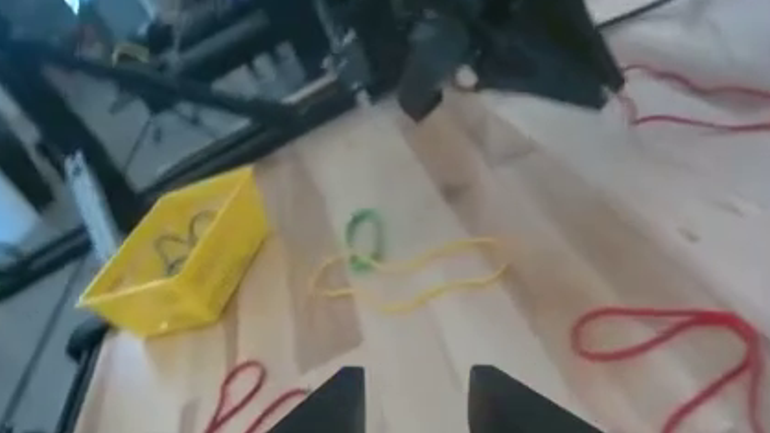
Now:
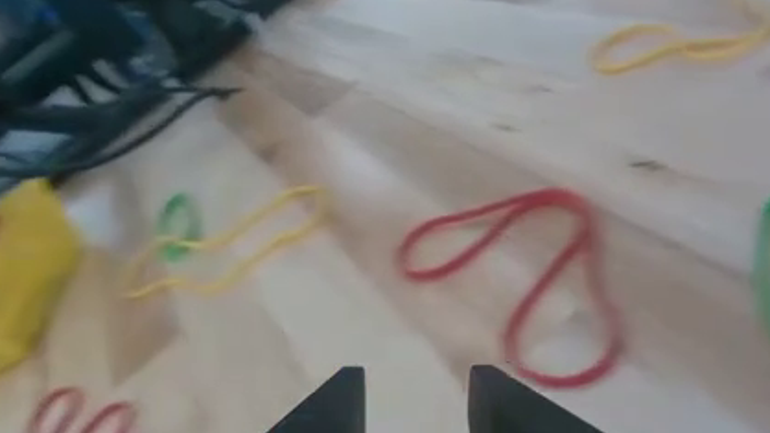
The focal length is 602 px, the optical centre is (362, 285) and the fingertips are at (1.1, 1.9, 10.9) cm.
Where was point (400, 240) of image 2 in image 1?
[576, 317]
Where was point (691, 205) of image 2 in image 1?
out of view
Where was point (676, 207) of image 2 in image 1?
out of view
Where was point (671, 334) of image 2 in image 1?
out of view
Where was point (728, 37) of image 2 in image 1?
out of view
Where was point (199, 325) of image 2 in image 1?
[380, 339]
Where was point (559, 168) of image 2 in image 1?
[736, 292]
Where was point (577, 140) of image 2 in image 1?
[759, 271]
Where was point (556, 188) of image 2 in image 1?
[731, 312]
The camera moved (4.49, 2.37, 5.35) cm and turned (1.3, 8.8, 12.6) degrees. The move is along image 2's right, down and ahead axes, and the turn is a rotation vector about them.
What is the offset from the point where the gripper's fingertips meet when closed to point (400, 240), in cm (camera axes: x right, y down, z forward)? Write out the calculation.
In image 1: (576, 317)
Lens distortion: small
Without the rotation = (576, 317) rotated by (-1.3, -8.8, -12.6) degrees = (480, 293)
Shift in x = 480 − 400 = 80 px
Pixels from centre = 480 − 362 = 118 px
Depth = (focal length × move right − pixels from centre × move ahead) / shift = (602 × 4.49 − 118 × 5.35) / 80 = (2702.98 − 631.3) / 80 = 2071.68 / 80 = 25.9 cm
Right of the camera = (x − centre x) × depth / focal length = (400 − 362) × 25.9 / 602 = 1.6 cm
Down from the camera = (y − centre y) × depth / focal length = (240 − 285) × 25.9 / 602 = -1.9 cm
From the fingertips = (right, down, depth) − fingertips = (1.6, -1.9, 25.9) − (1.1, 1.9, 10.9) = (0.5, -3.8, 15.0) cm
If I closed now, would that point be between the fingertips? no
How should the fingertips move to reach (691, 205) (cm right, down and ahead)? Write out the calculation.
In image 1: out of view, so can't triangulate
Depth by eye ≈ 19.3 cm
Right of the camera ≈ 10.7 cm
Down from the camera ≈ -2.6 cm
From the fingertips = (right, down, depth) − fingertips = (10.7, -2.6, 19.3) − (1.1, 1.9, 10.9) = (9.6, -4.5, 8.4) cm
If I closed now, would that point be between the fingertips? no
